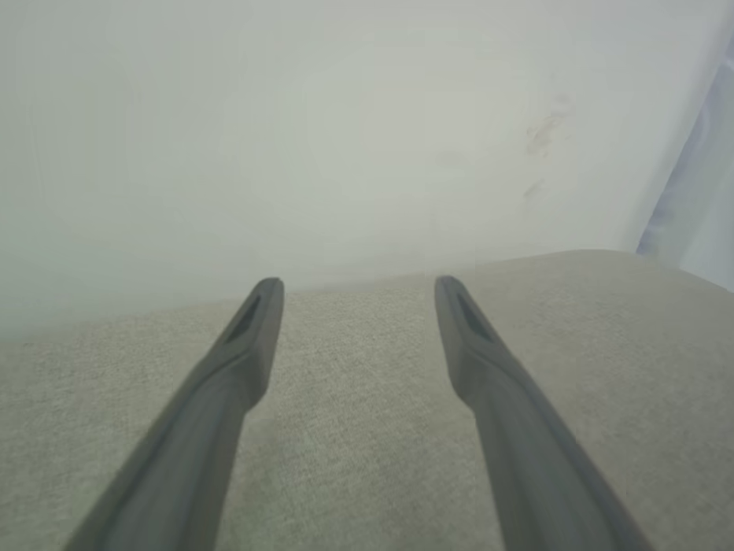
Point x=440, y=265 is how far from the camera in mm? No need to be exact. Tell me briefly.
About 613 mm from the camera.
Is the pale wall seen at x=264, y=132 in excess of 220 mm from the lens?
Yes.
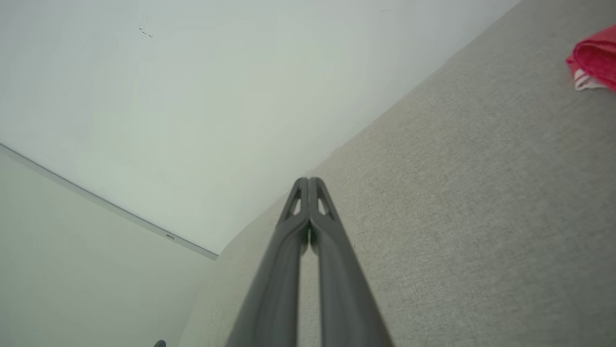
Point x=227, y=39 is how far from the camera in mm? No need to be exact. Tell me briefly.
About 568 mm from the camera.
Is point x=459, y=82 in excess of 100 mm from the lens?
Yes.
